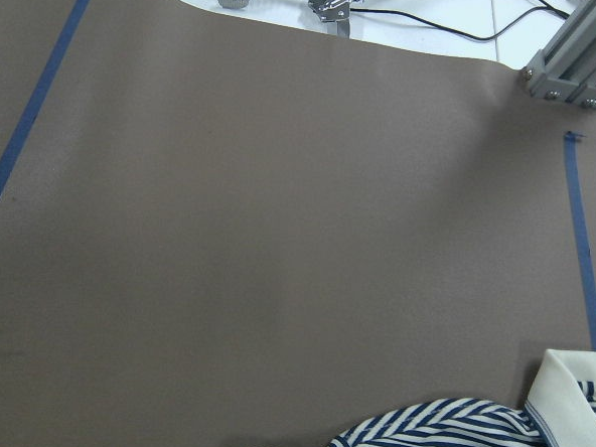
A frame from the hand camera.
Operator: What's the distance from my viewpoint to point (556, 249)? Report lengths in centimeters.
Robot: Maybe 32.8 centimeters.
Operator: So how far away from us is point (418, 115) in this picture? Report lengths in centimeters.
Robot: Somewhere near 36.4 centimeters.
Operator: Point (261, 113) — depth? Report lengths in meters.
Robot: That's 0.347 meters.
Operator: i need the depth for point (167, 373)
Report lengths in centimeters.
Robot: It's about 26.4 centimeters away.
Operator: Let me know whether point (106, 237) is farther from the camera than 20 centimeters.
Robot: Yes.
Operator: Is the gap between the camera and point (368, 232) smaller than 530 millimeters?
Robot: Yes.
